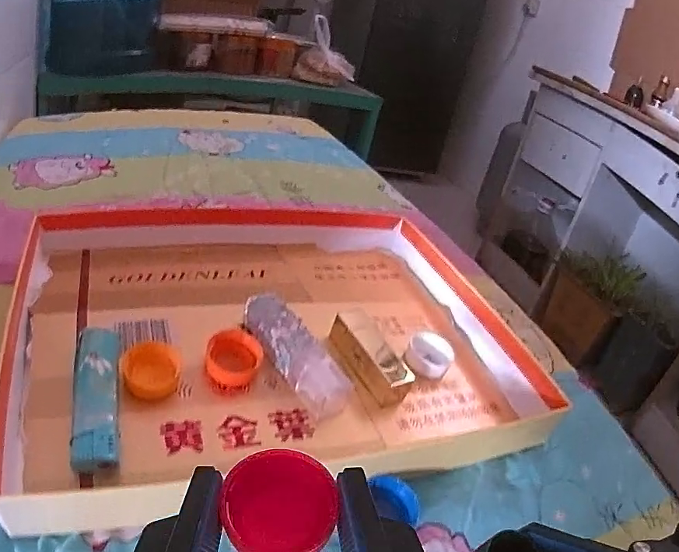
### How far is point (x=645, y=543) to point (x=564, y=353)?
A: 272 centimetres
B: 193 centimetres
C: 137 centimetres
C: 137 centimetres

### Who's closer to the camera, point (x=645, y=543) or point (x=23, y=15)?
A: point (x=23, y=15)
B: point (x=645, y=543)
B: point (x=645, y=543)

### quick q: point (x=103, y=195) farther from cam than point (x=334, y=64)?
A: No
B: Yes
A: No

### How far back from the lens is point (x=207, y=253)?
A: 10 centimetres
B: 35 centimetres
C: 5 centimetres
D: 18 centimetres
B: 35 centimetres

